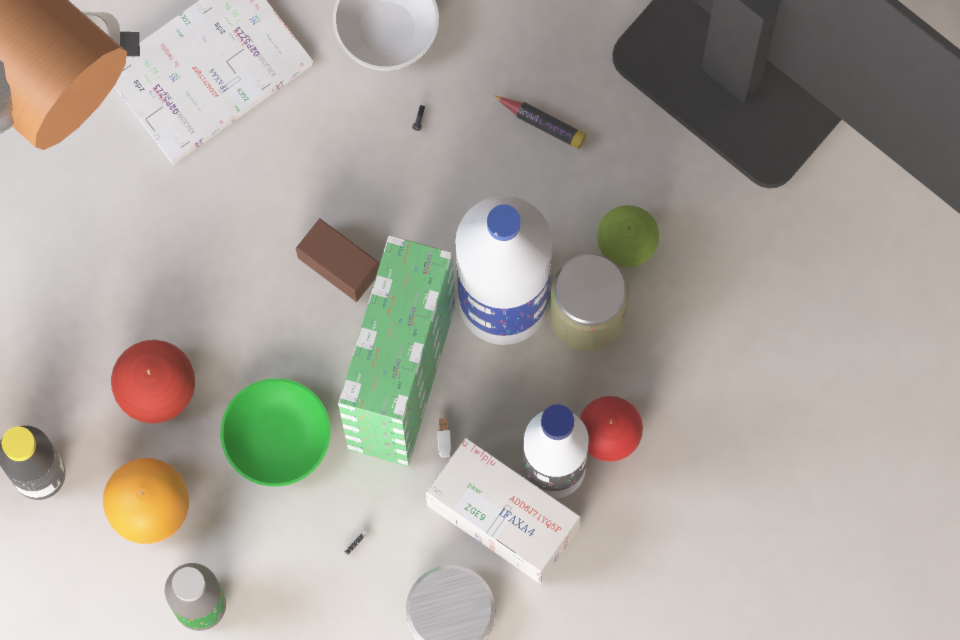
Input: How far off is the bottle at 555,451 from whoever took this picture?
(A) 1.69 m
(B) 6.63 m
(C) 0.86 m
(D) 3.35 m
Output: (D) 3.35 m
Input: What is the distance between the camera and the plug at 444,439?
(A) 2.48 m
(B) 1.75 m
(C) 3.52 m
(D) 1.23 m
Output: (C) 3.52 m
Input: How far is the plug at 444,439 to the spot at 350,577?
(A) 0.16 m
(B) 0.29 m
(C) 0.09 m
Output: (A) 0.16 m
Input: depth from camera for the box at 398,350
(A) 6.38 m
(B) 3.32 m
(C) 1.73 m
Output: (B) 3.32 m
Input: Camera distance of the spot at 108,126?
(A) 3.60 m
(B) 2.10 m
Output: (A) 3.60 m
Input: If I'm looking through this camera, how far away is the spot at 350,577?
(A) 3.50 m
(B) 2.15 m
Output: (A) 3.50 m
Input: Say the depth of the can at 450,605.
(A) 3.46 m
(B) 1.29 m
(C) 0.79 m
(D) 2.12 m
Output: (A) 3.46 m
